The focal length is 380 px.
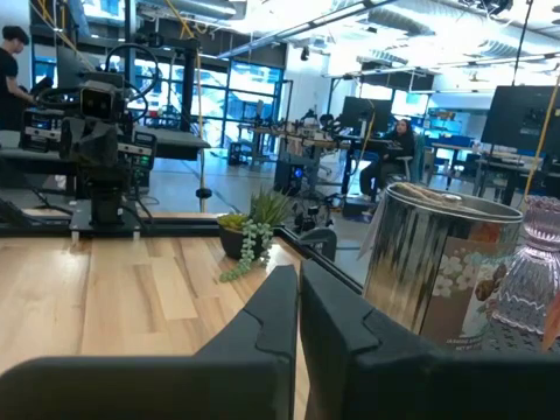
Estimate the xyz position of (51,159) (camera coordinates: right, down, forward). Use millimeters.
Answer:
(-699, -155, 1120)

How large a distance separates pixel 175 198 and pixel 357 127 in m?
2.59

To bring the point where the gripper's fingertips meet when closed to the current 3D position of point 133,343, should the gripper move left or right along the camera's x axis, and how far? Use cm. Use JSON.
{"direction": "left", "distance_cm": 16.9}

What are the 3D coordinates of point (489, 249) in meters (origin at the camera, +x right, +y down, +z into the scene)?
(0.105, 0.020, 0.193)

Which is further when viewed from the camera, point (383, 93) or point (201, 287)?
point (383, 93)

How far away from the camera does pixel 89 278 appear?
53.6 cm

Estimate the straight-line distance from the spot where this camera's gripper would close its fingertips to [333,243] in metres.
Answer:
0.71

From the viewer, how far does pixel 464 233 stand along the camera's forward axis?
0.627 ft

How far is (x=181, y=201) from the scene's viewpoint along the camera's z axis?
4.12 metres

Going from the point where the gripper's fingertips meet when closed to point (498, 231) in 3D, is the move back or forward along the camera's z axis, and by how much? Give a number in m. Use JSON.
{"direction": "forward", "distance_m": 0.083}

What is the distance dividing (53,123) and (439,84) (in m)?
5.85

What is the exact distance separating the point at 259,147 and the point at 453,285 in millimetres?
5831

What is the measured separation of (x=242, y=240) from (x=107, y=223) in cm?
26.8

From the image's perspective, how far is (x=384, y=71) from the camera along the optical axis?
5.46 meters

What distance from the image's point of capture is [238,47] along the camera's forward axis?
5.57 meters

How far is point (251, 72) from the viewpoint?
18.420ft

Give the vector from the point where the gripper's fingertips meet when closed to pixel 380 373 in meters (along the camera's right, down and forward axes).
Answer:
(0.008, 0.003, -0.057)

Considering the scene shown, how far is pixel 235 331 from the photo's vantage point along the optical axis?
6.4 cm

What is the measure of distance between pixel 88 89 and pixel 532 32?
565.6 centimetres

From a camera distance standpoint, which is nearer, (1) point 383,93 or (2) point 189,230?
(2) point 189,230

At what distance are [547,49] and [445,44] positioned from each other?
47.51 inches

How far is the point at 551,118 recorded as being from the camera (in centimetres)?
251.5

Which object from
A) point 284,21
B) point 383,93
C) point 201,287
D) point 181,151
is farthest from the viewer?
point 383,93

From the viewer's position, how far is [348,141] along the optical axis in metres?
5.07

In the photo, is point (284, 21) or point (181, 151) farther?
point (284, 21)

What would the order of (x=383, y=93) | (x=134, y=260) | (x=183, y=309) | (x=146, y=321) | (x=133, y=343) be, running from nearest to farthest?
(x=133, y=343) → (x=146, y=321) → (x=183, y=309) → (x=134, y=260) → (x=383, y=93)

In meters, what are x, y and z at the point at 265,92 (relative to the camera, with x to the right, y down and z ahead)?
(-0.227, -1.761, 5.686)
